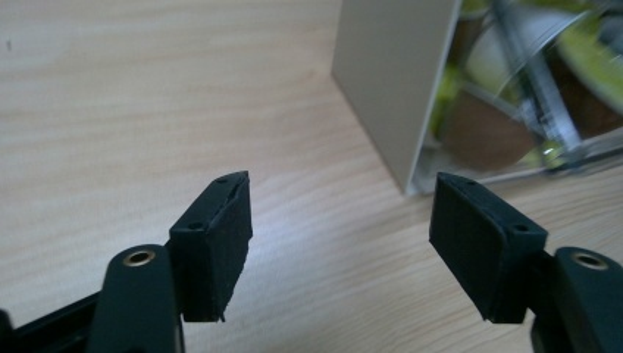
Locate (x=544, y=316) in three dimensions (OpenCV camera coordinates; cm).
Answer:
(4.7, 2.8, 6.4)

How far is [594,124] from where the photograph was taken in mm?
127

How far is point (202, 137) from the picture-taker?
0.207m

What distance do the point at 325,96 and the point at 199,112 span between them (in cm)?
9.3

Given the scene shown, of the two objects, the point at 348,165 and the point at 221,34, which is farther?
the point at 221,34

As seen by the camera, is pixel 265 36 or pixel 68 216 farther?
pixel 265 36

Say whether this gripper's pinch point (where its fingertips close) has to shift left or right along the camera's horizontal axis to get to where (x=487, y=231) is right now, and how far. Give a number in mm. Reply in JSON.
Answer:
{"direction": "right", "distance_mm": 31}

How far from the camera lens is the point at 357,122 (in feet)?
0.757

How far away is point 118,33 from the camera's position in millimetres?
262

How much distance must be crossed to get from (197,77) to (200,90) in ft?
0.051

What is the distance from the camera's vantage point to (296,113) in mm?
229

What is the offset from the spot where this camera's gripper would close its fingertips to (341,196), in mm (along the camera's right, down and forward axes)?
(8, 4, 79)

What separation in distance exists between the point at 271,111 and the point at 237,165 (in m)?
0.053

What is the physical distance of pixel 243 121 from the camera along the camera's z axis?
0.719ft

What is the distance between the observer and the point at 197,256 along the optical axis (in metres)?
0.070

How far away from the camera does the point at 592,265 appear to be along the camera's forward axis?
61 millimetres

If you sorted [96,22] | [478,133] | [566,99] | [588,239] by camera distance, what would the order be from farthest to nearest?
[96,22]
[588,239]
[478,133]
[566,99]

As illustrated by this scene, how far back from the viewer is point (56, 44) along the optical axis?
9.67 inches

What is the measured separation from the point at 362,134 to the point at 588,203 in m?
0.154

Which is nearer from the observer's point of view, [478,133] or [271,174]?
[478,133]

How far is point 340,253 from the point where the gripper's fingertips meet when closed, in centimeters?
6.8

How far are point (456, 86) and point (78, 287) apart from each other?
0.207 metres

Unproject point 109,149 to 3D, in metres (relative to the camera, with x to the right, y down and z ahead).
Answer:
(-0.124, -0.017, 0.194)

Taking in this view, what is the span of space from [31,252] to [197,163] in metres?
0.090

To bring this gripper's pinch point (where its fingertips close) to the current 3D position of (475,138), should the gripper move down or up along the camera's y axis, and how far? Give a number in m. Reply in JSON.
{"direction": "up", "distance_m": 0.026}

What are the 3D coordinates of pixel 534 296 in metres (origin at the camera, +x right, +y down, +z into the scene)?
(0.047, 0.025, 0.067)

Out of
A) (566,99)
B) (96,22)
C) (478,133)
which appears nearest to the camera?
(566,99)
